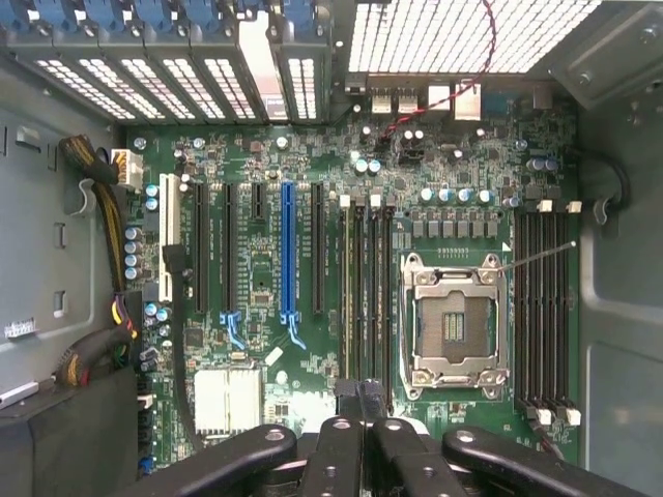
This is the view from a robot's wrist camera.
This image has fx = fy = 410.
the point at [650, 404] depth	23.3 cm.
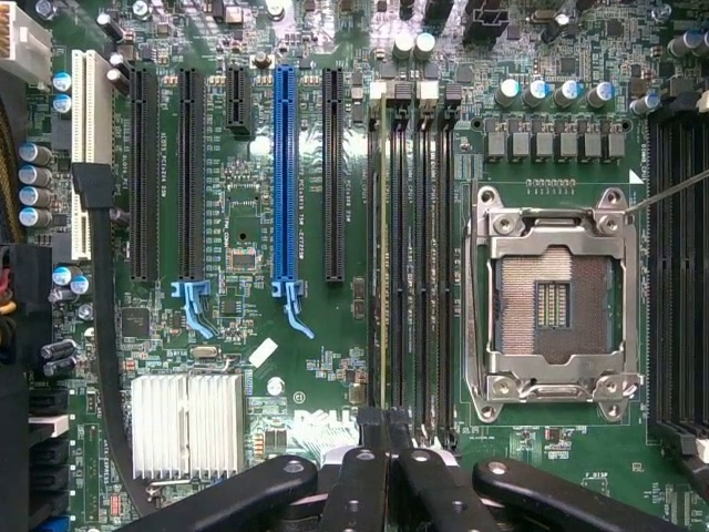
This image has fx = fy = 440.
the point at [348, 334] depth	19.2 cm.
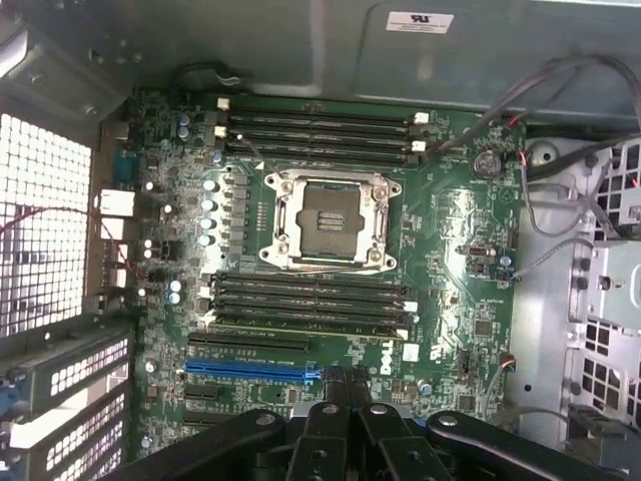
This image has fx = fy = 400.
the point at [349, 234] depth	29.9 cm.
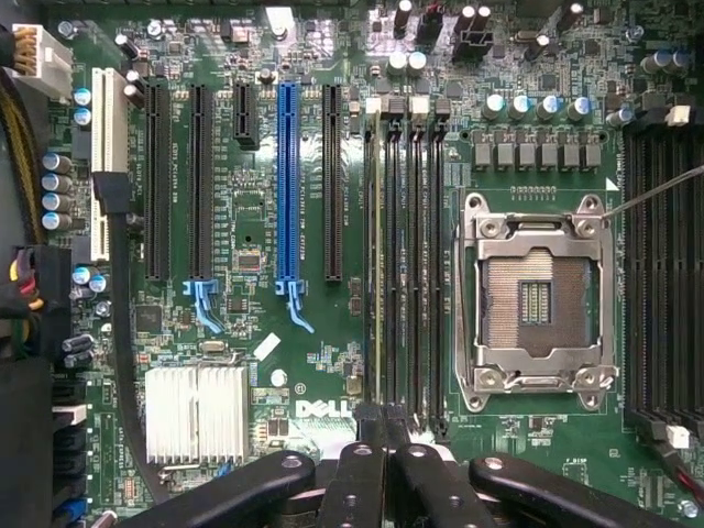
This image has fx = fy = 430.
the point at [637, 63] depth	20.9 cm.
